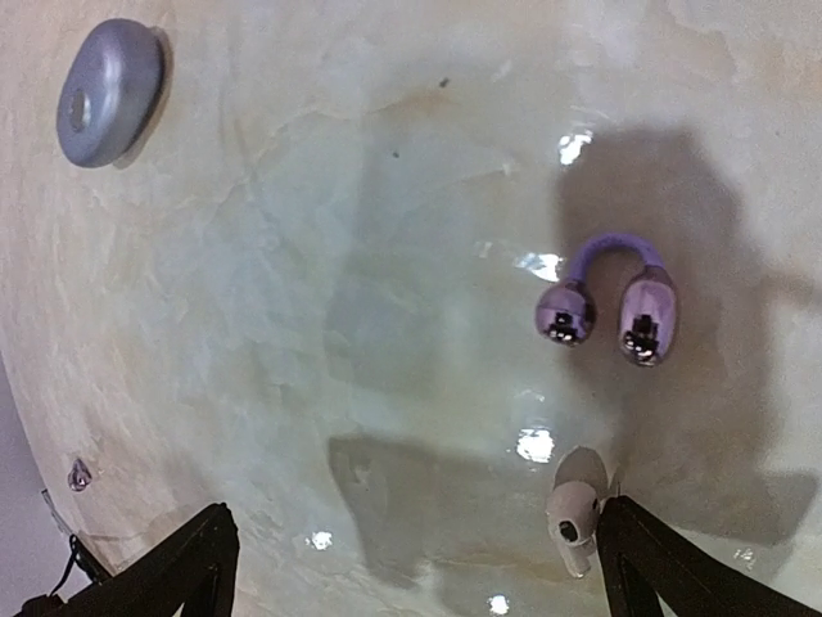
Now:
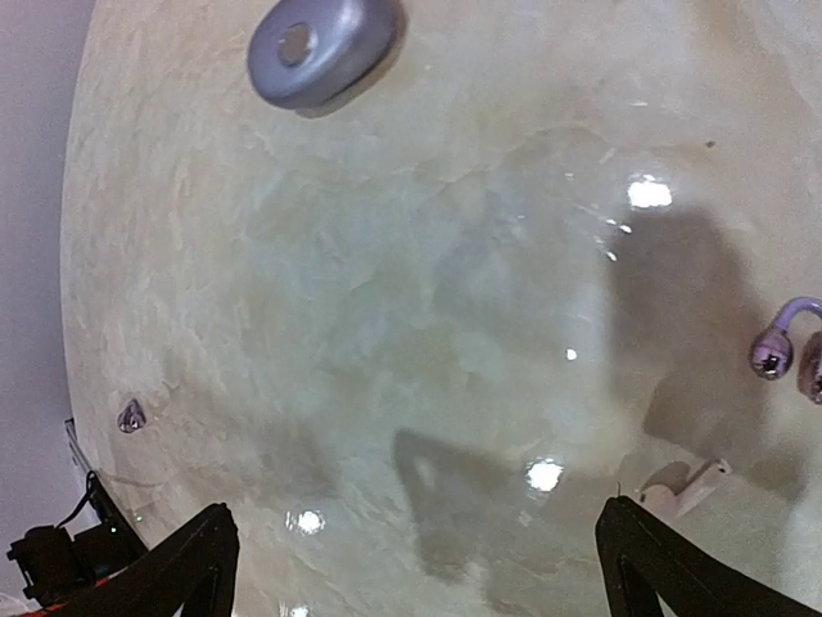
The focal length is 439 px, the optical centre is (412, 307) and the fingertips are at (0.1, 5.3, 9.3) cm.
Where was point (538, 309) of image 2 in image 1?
[314, 311]
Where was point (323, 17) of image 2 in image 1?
[91, 79]
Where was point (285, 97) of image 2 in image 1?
[89, 158]
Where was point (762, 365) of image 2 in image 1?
[553, 330]
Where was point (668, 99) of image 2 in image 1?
[392, 50]
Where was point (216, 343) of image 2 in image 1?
[112, 393]
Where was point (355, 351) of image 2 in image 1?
[197, 381]
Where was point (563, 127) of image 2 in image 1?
[297, 117]
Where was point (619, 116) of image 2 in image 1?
[346, 86]
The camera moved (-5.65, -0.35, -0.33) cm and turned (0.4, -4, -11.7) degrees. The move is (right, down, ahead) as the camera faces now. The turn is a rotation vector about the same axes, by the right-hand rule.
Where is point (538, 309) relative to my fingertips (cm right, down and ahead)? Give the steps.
In image 1: (314, 311)
Lens distortion: small
With the camera's turn undone = (314, 311) rotated by (-0.4, 4, 11.7) degrees = (346, 297)
Parallax in x = 346 - 538 = -192 px
Pixels from centre = 346 - 412 = -66 px
Depth = (focal length * move right - pixels from centre * move ahead) / parallax = (439 * (-5.65) - (-66) * (-0.33)) / (-192) = (-2480.35 - 21.78) / (-192) = -2502.13 / (-192) = 13.0 cm
Right of the camera = (x - centre x) * depth / focal length = (538 - 412) * 13.0 / 439 = 3.7 cm
Down from the camera = (y - centre y) * depth / focal length = (309 - 307) * 13.0 / 439 = 0.1 cm
From the fingertips = (right, down, depth) - fingertips = (3.7, 0.1, 13.0) - (0.1, 5.3, 9.3) = (3.6, -5.2, 3.7) cm
Between the fingers? no
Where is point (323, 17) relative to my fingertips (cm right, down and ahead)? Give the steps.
In image 1: (91, 79)
Lens distortion: too large to triangulate
Depth by eye ≈ 12.3 cm
Right of the camera ≈ -3.0 cm
Down from the camera ≈ -9.7 cm
From the fingertips = (right, down, depth) - fingertips = (-3.0, -9.7, 12.3) - (0.1, 5.3, 9.3) = (-3.1, -15.0, 3.0) cm
Between the fingers? no
